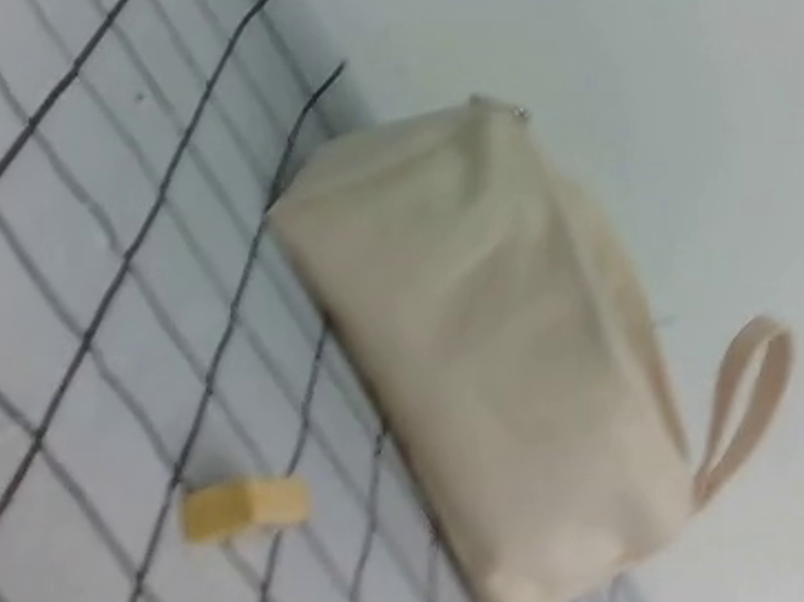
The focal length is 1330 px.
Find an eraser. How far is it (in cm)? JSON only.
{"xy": [246, 510], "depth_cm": 37.7}
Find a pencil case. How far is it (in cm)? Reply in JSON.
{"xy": [492, 355], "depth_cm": 49.9}
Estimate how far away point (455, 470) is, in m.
0.520
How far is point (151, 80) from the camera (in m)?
0.470
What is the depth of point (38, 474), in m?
0.325
